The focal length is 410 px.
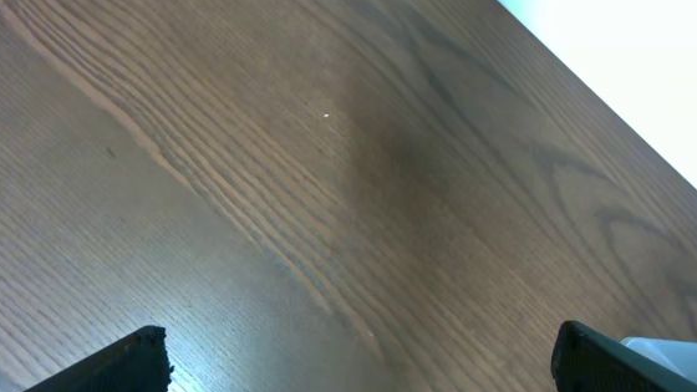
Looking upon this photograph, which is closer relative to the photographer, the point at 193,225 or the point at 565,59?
the point at 193,225

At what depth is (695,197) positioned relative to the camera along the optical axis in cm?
44.2

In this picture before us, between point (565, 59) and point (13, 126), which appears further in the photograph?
point (565, 59)

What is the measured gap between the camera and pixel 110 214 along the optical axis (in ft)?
1.079

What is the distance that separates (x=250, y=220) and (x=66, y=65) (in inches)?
8.00

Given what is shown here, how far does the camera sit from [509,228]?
395mm

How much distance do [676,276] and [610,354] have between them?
462 mm

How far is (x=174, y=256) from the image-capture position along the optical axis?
0.333 metres

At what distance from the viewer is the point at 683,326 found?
414mm

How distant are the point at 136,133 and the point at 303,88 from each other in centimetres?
15.0

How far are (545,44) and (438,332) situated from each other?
325 mm

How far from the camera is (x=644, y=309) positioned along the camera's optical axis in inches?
16.09

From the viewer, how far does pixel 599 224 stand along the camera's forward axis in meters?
0.415

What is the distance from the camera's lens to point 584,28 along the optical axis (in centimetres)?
38.5

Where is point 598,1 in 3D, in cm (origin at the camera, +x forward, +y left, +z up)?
(35.3, -22.0, 17.1)

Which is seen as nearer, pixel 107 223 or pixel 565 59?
pixel 107 223

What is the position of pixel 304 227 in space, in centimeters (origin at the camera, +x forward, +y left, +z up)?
(35.7, 3.9, -2.8)
